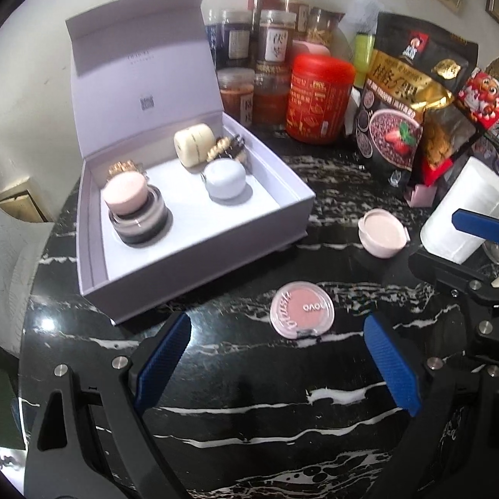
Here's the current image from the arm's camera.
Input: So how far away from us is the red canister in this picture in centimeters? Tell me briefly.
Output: About 30.4 cm.
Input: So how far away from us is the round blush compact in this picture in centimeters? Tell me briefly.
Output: About 19.8 cm.
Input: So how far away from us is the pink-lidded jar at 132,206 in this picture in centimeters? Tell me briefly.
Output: About 20.3 cm.
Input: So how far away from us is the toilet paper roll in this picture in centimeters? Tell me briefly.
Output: About 19.5 cm.
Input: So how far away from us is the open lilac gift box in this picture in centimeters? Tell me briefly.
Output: About 16.9 cm.
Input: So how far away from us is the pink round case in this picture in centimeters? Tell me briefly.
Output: About 25.1 cm.
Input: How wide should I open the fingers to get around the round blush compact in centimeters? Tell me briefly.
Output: About 5.7 cm, judging by the image.
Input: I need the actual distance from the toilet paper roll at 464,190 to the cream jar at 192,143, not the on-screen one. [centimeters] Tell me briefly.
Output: Roughly 33.3 cm.
